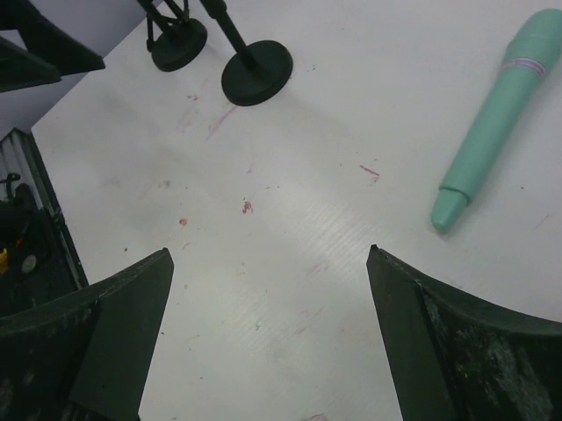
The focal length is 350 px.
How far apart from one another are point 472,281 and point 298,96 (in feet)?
0.997

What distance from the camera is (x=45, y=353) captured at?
70 millimetres

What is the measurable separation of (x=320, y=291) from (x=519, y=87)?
26.3 cm

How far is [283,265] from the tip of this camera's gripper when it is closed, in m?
0.223

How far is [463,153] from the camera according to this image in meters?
0.313

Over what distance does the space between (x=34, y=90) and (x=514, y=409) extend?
35.53 inches

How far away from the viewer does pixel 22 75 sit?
0.293 meters

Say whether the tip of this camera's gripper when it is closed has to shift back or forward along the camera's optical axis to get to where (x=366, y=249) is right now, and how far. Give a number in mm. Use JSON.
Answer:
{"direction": "forward", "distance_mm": 191}

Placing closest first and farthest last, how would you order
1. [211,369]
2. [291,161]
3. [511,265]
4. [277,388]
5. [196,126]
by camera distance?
[511,265] → [277,388] → [211,369] → [291,161] → [196,126]

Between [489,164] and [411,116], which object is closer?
[489,164]

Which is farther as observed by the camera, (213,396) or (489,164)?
(213,396)

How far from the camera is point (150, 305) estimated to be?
0.406 feet

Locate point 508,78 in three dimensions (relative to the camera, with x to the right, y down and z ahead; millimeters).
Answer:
(209, -124, 316)

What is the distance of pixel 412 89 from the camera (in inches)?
15.48

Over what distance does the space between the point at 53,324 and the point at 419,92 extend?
40.7 cm

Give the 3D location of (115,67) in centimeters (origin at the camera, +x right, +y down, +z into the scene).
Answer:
(-33.1, -28.7, 67.3)

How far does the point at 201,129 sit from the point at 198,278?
0.224 meters

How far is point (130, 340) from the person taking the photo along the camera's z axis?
10.8 centimetres

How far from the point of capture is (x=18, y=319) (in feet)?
0.255

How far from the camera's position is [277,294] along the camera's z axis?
35.8 centimetres

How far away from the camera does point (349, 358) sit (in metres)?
0.307

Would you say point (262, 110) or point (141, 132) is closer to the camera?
point (262, 110)

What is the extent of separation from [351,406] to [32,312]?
0.915ft

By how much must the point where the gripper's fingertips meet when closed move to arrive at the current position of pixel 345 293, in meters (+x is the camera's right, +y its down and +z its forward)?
(0.066, 0.058, 0.183)

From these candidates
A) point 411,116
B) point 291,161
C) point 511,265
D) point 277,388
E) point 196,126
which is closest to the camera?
point 511,265

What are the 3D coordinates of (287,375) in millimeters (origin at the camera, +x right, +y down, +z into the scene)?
(4, 154, 322)

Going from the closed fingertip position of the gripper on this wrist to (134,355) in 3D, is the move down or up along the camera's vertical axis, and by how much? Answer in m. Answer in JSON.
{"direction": "down", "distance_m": 0.027}
